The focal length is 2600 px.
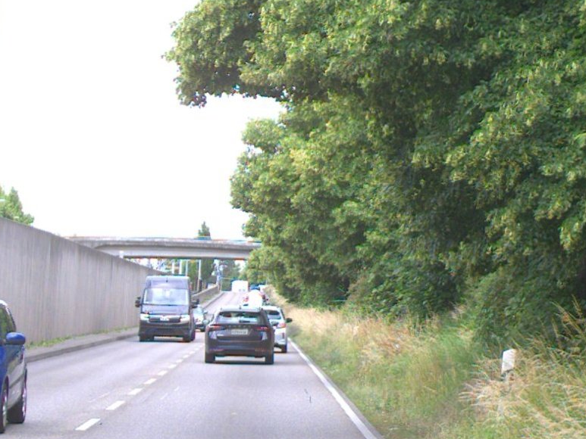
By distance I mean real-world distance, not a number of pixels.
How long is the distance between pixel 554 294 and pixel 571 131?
3.45m

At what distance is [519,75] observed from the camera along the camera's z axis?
32.4 m

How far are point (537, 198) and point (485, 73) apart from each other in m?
1.50

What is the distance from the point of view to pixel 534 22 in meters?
29.6

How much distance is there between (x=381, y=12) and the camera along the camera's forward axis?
28.8 meters

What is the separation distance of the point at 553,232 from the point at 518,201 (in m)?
0.89

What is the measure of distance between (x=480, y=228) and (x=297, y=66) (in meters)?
4.02

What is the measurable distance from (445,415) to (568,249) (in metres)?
9.01

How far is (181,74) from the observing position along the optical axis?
3159 cm

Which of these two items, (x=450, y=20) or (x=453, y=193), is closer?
(x=450, y=20)

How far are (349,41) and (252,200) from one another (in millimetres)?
42234

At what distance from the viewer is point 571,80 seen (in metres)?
28.3

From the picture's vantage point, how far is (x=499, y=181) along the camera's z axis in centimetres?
2776

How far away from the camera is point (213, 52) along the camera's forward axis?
30776 millimetres

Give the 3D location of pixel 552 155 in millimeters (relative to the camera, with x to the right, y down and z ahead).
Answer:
(2779, -679, 27971)

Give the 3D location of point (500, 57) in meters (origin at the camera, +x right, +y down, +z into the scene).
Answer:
(2.32, -1.80, 29.10)

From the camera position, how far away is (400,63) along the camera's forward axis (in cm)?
2840

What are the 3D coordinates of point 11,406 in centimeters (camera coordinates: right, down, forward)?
(-313, 207, 2885)

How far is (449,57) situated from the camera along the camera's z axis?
2872cm

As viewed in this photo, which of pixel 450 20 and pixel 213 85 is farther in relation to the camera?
pixel 213 85
